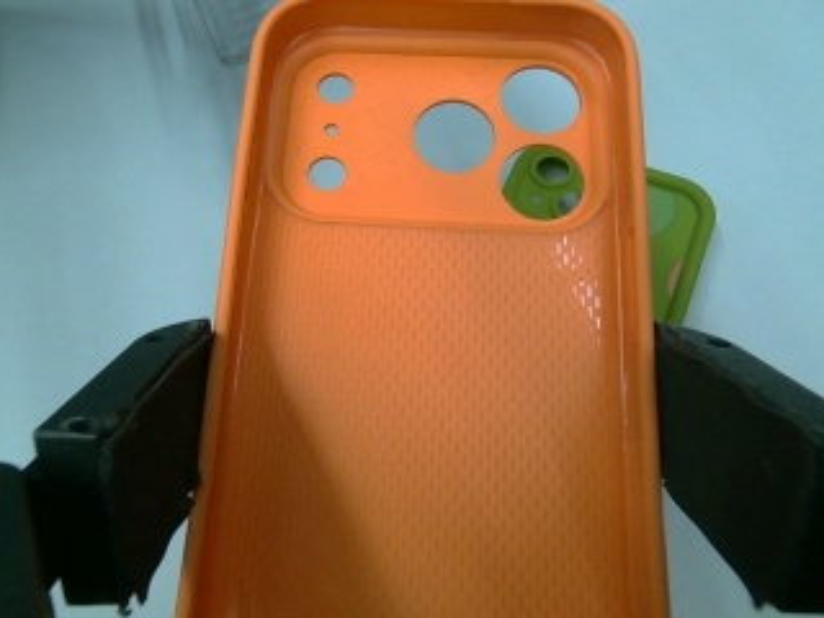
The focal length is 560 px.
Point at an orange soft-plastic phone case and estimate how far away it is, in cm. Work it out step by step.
Location: (428, 454)
Endpoints: (220, 309), (650, 309)
Span in pixels = 650 - 220 = 430 px
Real span: about 6.7 cm
Distance from the camera = focal length * real span / span in pixels = 560 * 6.7 / 430 = 8.7 cm
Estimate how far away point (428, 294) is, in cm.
9.4
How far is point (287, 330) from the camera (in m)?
0.093
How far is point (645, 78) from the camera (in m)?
0.249
